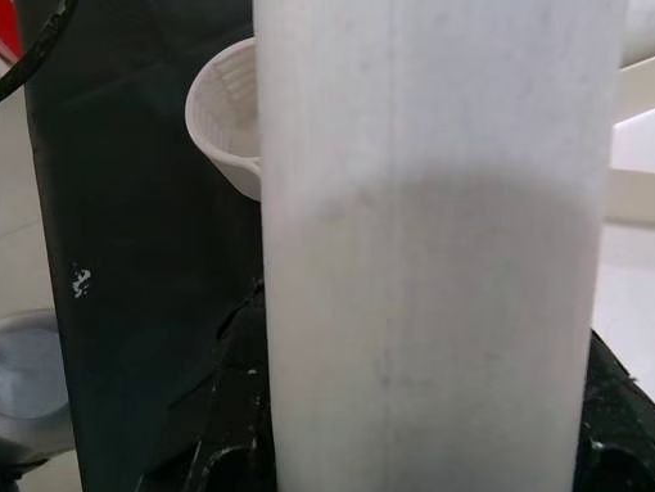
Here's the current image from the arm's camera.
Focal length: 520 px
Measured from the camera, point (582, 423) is 0.063 meters away.
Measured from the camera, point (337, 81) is 0.050 meters away.
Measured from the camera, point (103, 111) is 0.336 meters away.
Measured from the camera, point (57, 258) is 0.304 meters away.
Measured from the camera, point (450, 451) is 0.053 meters away.
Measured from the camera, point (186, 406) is 0.069 meters away.
